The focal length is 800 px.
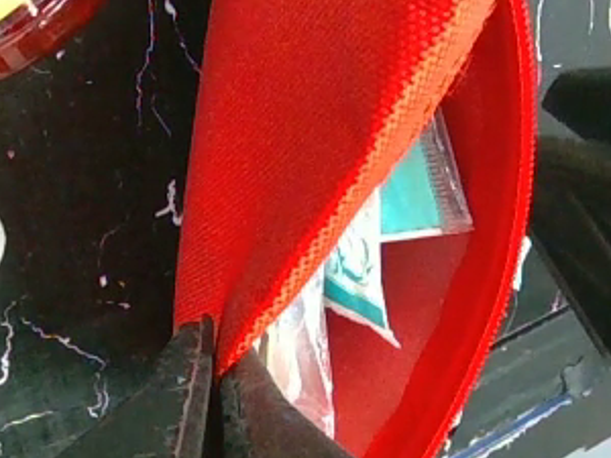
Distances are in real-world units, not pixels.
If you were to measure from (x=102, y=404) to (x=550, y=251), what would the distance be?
5.94 inches

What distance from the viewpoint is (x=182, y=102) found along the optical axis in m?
0.23

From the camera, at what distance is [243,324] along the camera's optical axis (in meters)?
0.12

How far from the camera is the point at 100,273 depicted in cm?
24.0

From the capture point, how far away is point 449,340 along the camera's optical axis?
18.1cm

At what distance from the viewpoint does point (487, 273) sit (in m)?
0.17

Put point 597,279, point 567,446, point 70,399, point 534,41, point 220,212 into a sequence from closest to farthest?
point 220,212, point 597,279, point 70,399, point 534,41, point 567,446

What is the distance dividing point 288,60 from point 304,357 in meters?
0.07

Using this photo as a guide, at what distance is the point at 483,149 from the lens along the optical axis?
16.3 cm

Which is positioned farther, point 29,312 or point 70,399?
point 70,399

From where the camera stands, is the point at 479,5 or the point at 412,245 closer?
the point at 479,5

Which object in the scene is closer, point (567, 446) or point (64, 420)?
point (64, 420)

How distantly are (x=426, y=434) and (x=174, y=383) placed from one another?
0.10 m

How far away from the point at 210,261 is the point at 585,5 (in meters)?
0.23

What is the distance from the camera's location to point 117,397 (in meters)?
0.27

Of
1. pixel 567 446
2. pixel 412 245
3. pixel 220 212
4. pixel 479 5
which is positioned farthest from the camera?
pixel 567 446

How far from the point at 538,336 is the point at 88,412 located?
0.796ft

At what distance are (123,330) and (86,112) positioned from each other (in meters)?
0.08

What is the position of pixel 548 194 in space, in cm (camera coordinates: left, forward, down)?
(-6.8, 23.1, -1.0)

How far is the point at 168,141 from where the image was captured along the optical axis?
233mm

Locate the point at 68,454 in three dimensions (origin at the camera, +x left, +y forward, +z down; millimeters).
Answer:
(26, 84, 24)

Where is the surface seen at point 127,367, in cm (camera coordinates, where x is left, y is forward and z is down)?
(6.0, 26.2, 4.6)

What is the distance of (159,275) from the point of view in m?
0.25
